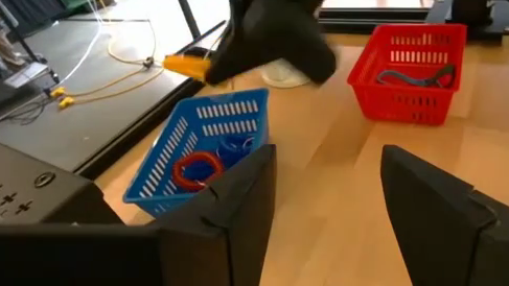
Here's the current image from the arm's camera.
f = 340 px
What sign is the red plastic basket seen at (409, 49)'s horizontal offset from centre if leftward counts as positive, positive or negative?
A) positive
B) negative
B
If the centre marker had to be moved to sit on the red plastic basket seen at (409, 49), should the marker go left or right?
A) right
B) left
A
